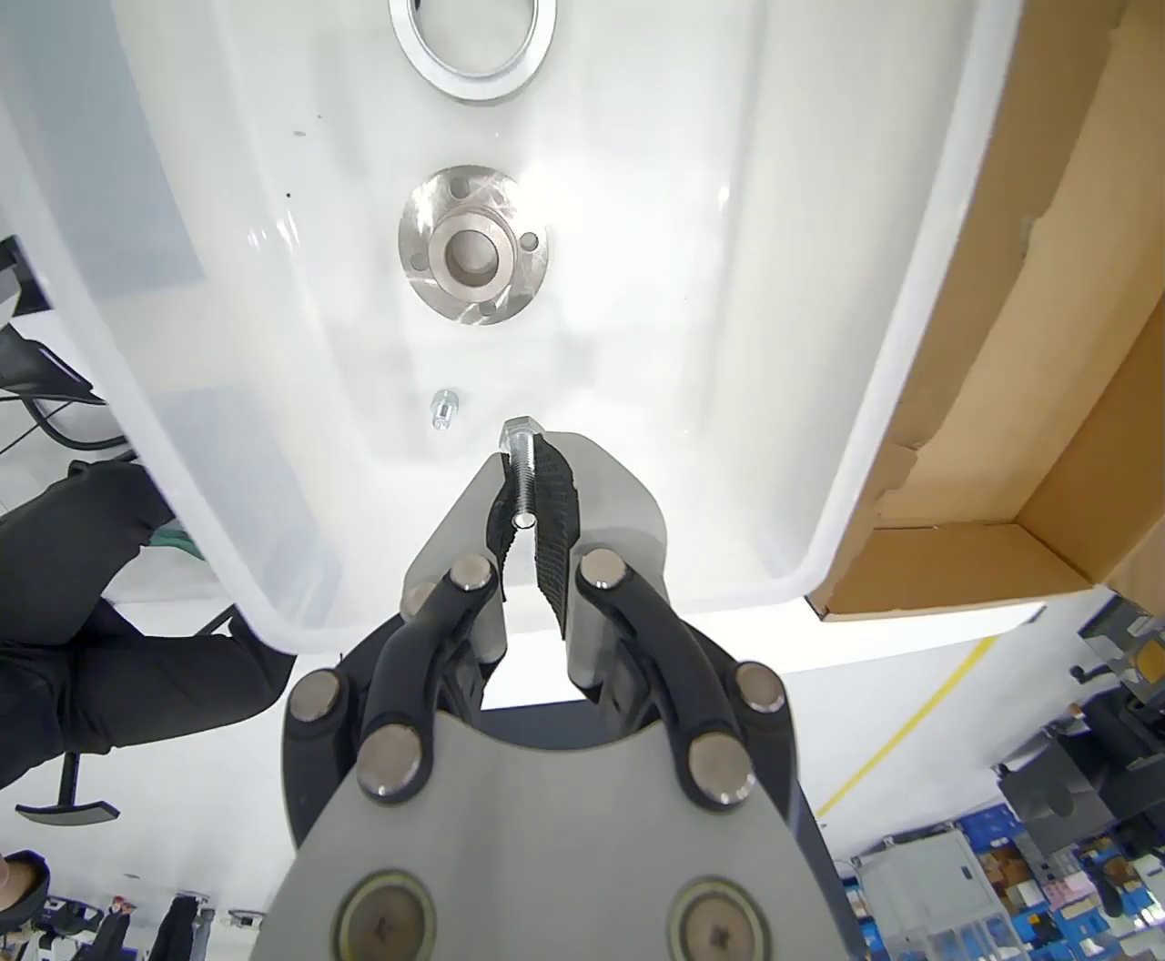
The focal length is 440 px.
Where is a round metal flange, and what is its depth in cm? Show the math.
Position in the image: (479, 201)
Edge pixels: (411, 286), (529, 207)
Size in the image = sqrt((529 - 411)^2 + (286 - 207)^2) = 142 px
True size ≈ 5.4 cm
Depth = focal length * true size / size in the image = 440 * 5.4 / 142 = 16.7 cm
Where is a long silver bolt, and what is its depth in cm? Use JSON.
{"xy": [442, 409], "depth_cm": 19.8}
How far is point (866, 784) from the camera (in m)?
2.876
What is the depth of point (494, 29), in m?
0.128
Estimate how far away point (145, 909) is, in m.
3.079
